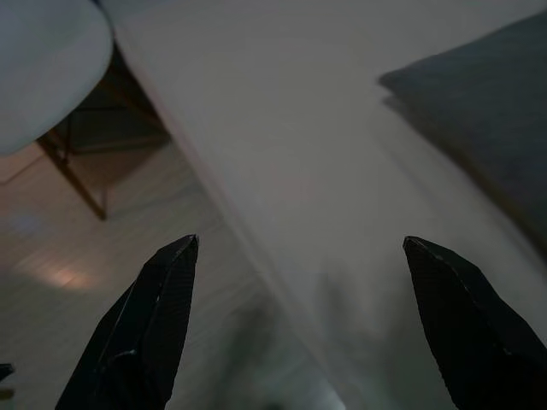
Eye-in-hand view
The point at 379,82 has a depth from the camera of 15.1 in.
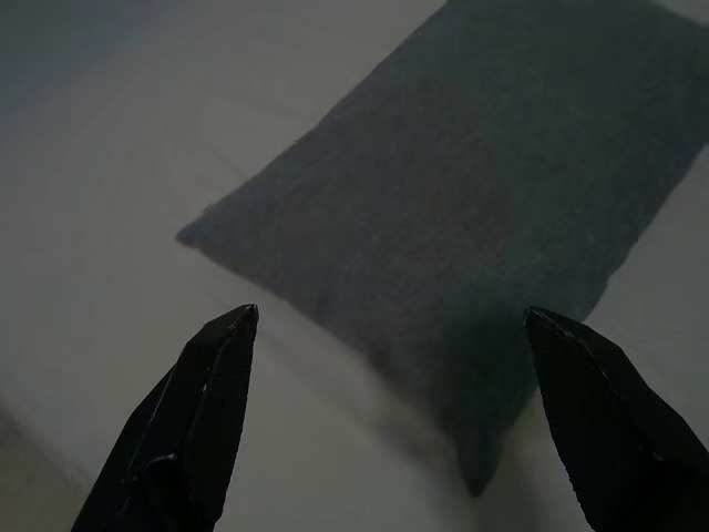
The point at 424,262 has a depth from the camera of 9.6 in.
